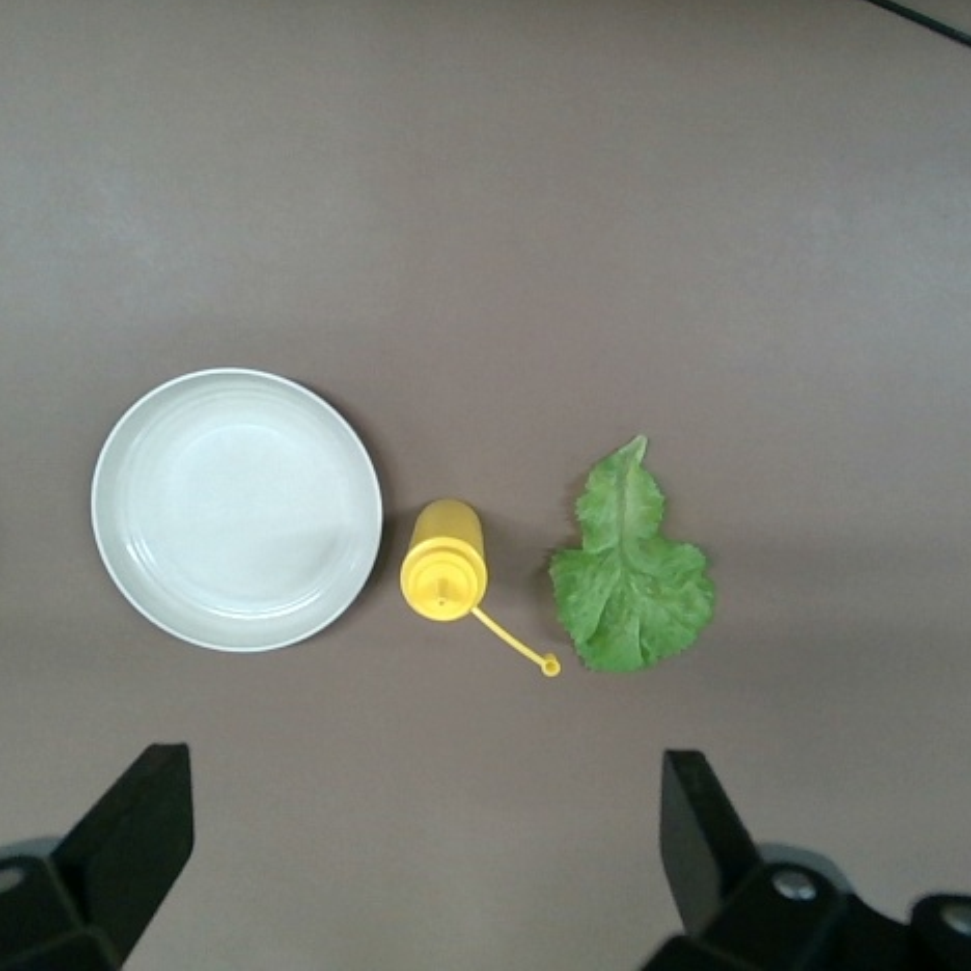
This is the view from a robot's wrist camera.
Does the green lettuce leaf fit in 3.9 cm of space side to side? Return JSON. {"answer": false}
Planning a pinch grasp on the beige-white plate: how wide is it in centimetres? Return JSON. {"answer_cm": 20}
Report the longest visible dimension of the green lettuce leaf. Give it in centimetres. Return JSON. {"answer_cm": 14}
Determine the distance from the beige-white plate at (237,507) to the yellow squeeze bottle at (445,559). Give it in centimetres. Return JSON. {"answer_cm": 20}
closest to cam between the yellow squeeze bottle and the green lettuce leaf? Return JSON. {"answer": "yellow squeeze bottle"}
